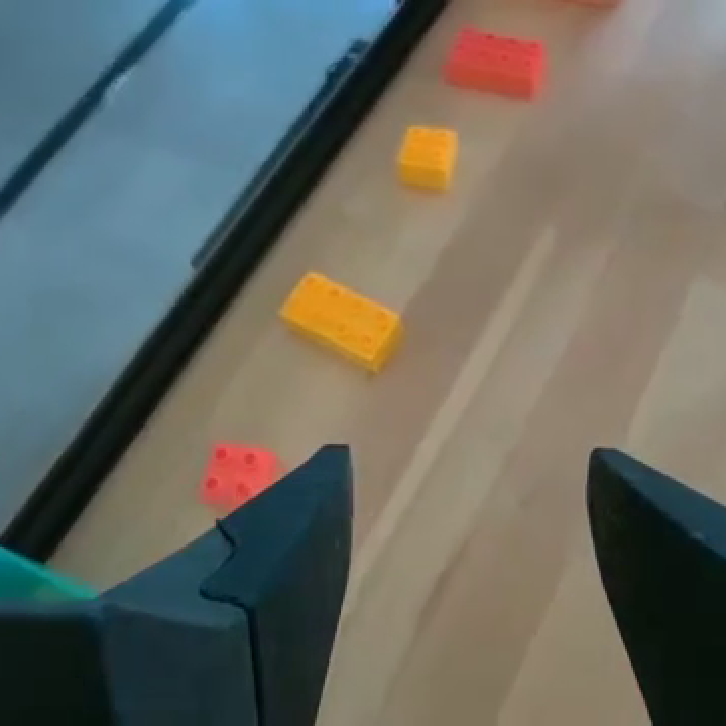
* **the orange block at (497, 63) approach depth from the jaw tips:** 39.8 cm
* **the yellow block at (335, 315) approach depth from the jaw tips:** 26.5 cm
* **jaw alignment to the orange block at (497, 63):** Right 4.8 cm, then up 10.1 cm
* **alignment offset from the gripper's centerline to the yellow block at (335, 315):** Left 5.4 cm, then down 4.3 cm
